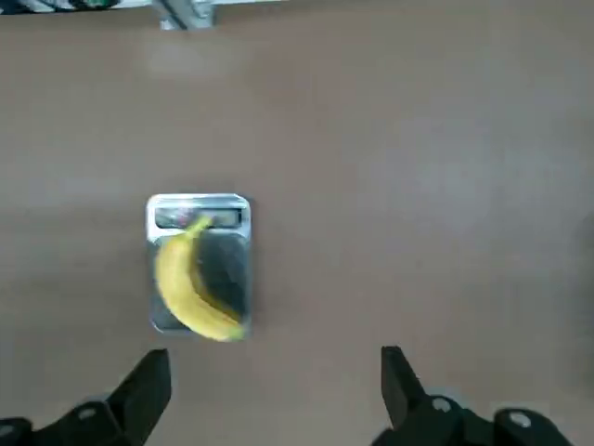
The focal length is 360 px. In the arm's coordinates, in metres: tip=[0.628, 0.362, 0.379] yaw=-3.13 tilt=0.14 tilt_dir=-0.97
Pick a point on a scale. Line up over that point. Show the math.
Scale: pixel (224, 255)
Going straight down, the gripper lands at: (313, 261)
Gap right in the image ≈ -0.128 m
Gap up in the image ≈ 0.011 m
Image right, in the arm's axes = (cos(yaw), sin(yaw)) = (cos(-3.13), sin(-3.13)) = (-1.000, -0.012)
Image up, in the arm's axes = (-sin(yaw), cos(yaw)) = (0.012, -1.000)
Move = gap right × image right + gap up × image up = -0.128 × (-1.000, -0.012) + 0.011 × (0.012, -1.000) = (0.128, -0.009) m
New position = tip + move = (0.628, 0.362) + (0.128, -0.009) = (0.756, 0.353) m
Distance to move = √(0.128² + (-0.009)²) = 0.128 m
Already lined up (within 0.02 m)? 0.128 ≥ 0.02, so no
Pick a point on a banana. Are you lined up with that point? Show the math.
Banana: pixel (207, 316)
Going straight down, the gripper lands at: (313, 261)
Gap right in the image ≈ -0.141 m
Gap up in the image ≈ -0.066 m
Image right, in the arm's axes = (cos(yaw), sin(yaw)) = (cos(-3.13), sin(-3.13)) = (-1.000, -0.012)
Image up, in the arm's axes = (-sin(yaw), cos(yaw)) = (0.012, -1.000)
Move = gap right × image right + gap up × image up = -0.141 × (-1.000, -0.012) + (-0.066) × (0.012, -1.000) = (0.140, 0.068) m
New position = tip + move = (0.628, 0.362) + (0.140, 0.068) = (0.768, 0.430) m
Distance to move = √(0.140² + 0.068²) = 0.156 m
Lined up (within 0.02 m)? 0.156 ≥ 0.02, so no
